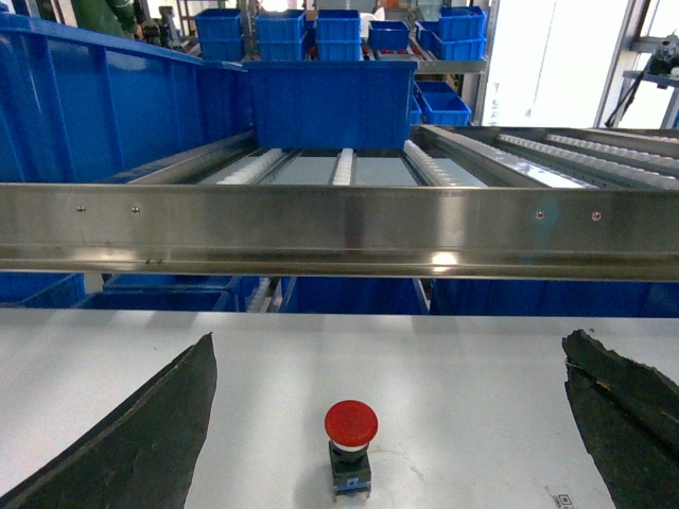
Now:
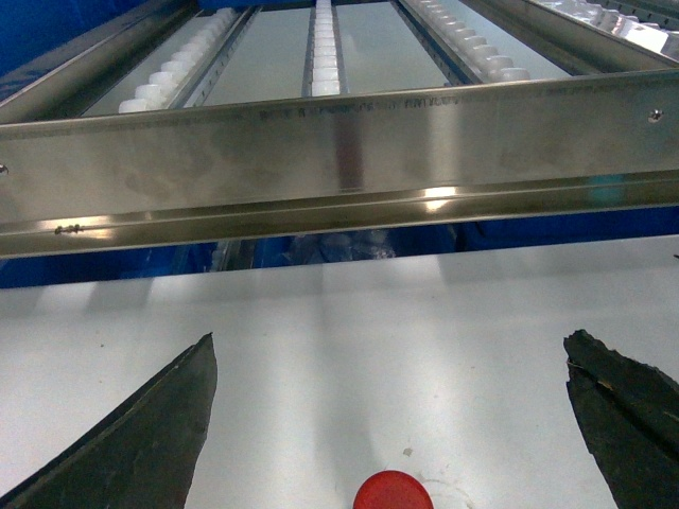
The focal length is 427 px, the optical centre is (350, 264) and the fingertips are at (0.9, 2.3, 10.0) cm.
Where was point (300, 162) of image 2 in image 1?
[320, 226]
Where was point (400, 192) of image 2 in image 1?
[390, 252]
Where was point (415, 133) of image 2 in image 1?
[405, 213]
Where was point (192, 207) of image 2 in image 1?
[241, 248]
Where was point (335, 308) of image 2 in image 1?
[330, 341]
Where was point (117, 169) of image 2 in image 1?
[197, 218]
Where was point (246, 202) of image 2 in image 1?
[278, 248]
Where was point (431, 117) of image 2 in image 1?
[414, 204]
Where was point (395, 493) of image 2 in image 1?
[351, 412]
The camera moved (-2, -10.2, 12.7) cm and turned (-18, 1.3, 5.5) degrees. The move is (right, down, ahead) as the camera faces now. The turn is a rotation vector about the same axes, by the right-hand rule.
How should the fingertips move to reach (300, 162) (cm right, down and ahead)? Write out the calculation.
Match in image 1: (320, 226)
Lens distortion: small
Corrected for the turn = (320, 226) rotated by (18, -1.3, -5.5) degrees = (297, 86)
Parallax in y = 86 - 162 = -76 px
Pixels from centre = 86 - 264 = -178 px
Depth = (focal length * move down - pixels from centre * move ahead) / parallax = (427 * (-10.2) - (-178) * 12.7) / (-76) = (-4355.4 - (-2260.6)) / (-76) = -2094.8 / (-76) = 27.6 cm
Right of the camera = (x - centre x) * depth / focal length = (300 - 350) * 27.6 / 427 = -3.2 cm
Down from the camera = (y - centre y) * depth / focal length = (162 - 264) * 27.6 / 427 = -6.6 cm
Offset = (right, down, depth) - fingertips = (-3.2, -6.6, 27.6) - (0.9, 2.3, 10.0) = (-4.1, -8.9, 17.6) cm
If I closed now, would that point be between the fingertips? no
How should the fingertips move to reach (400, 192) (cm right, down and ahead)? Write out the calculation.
Match in image 1: (390, 252)
Lens distortion: small
Corrected for the turn = (390, 252) rotated by (18, -1.3, -5.5) degrees = (374, 109)
Parallax in y = 109 - 192 = -83 px
Pixels from centre = 109 - 264 = -155 px
Depth = (focal length * move down - pixels from centre * move ahead) / parallax = (427 * (-10.2) - (-155) * 12.7) / (-83) = (-4355.4 - (-1968.5)) / (-83) = -2386.9 / (-83) = 28.8 cm
Right of the camera = (x - centre x) * depth / focal length = (400 - 350) * 28.8 / 427 = 3.4 cm
Down from the camera = (y - centre y) * depth / focal length = (192 - 264) * 28.8 / 427 = -4.9 cm
Offset = (right, down, depth) - fingertips = (3.4, -4.9, 28.8) - (0.9, 2.3, 10.0) = (2.5, -7.2, 18.8) cm
If I closed now, would that point be between the fingertips? no
